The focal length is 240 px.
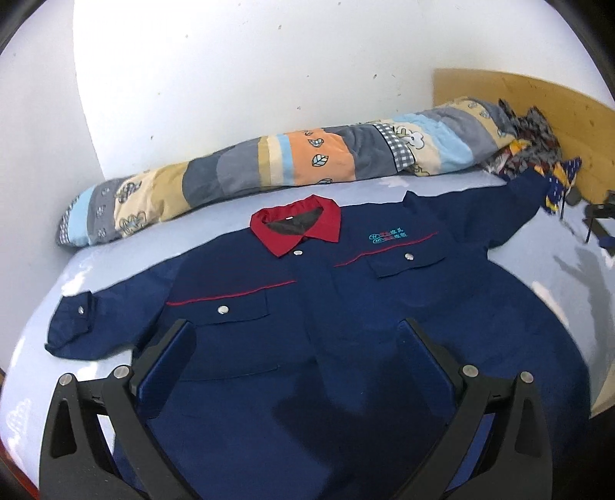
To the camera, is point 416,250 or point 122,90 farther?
point 122,90

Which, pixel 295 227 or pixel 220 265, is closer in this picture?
pixel 220 265

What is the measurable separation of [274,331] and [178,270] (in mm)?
220

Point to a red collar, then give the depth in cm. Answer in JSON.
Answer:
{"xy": [295, 226], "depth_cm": 44.2}

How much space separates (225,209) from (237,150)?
18.1cm

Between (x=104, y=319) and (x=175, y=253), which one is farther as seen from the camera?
(x=175, y=253)

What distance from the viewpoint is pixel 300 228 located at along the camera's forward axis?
434 millimetres

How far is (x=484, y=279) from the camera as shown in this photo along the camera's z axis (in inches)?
9.78

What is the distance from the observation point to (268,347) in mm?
244

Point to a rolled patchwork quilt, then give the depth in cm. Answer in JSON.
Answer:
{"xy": [268, 162], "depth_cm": 58.6}

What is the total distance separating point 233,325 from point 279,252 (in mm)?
149

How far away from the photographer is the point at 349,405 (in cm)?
17.7

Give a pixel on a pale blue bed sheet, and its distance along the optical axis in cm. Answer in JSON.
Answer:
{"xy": [115, 250], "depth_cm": 55.7}

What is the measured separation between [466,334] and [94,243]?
0.971 meters

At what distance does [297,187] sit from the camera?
63.7 centimetres

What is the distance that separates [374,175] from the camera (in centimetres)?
60.7

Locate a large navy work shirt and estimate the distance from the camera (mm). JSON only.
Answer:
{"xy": [346, 308], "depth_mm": 271}

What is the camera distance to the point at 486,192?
43.0 cm

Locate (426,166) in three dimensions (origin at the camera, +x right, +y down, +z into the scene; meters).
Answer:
(0.378, -0.248, 0.575)

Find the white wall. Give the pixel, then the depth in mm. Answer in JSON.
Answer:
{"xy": [230, 77], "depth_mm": 820}

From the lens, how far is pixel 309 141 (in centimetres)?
61.8

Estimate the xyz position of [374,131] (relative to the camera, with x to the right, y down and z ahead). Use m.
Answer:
(0.225, -0.348, 0.590)
